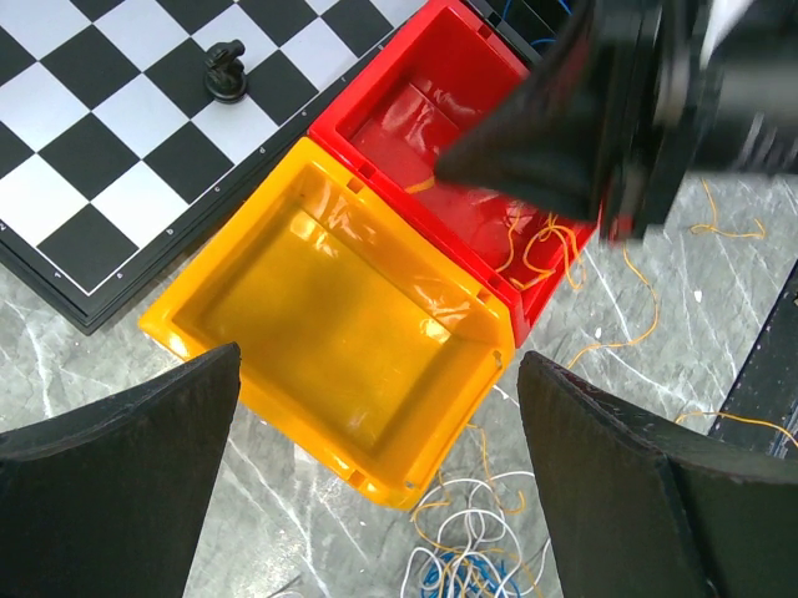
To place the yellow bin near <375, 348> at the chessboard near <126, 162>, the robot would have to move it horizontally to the left in the image.
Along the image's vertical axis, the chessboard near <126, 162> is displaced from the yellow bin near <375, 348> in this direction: up.
